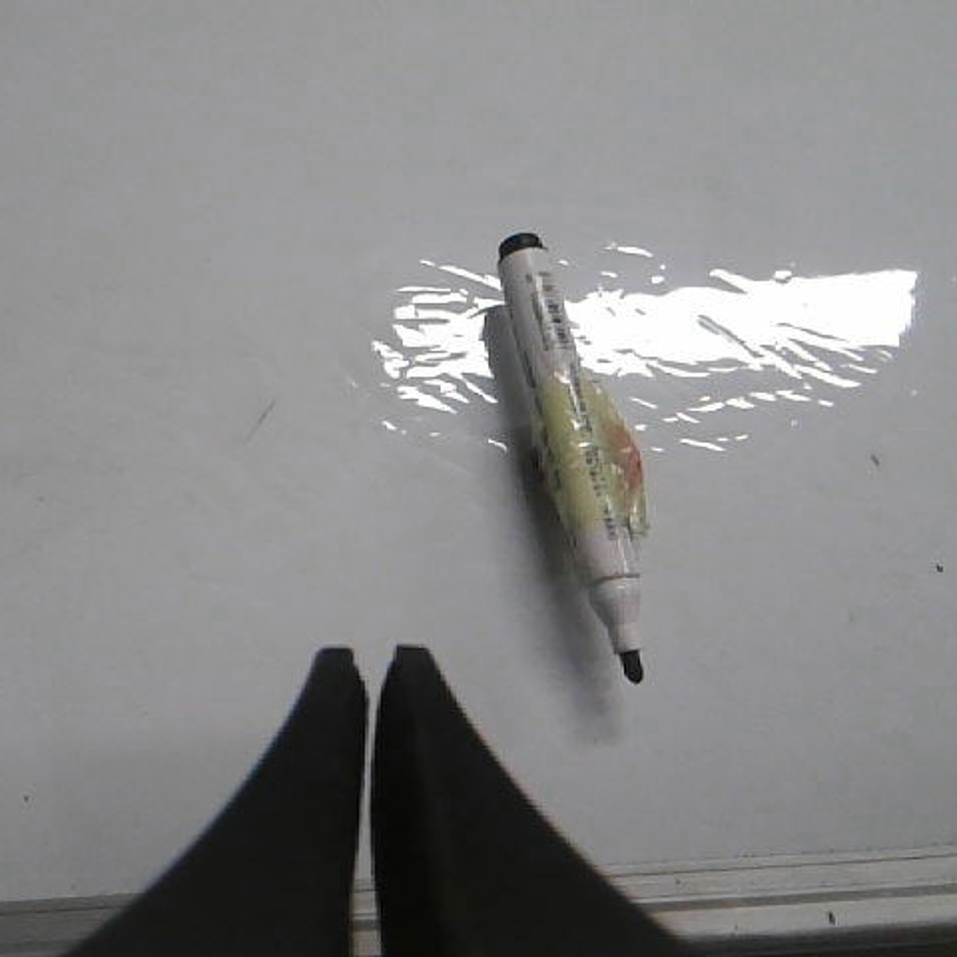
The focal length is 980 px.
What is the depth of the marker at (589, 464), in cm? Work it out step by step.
True span ≈ 10.7 cm
Edges: (504, 243), (639, 592)
Apparent span = √((639 - 504)² + (592 - 243)²) = 374 px
Distance = focal length × true span / apparent span = 980 × 10.7 / 374 = 28.0 cm
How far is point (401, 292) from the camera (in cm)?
30.9
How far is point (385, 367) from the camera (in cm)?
29.8
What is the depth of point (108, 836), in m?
0.245
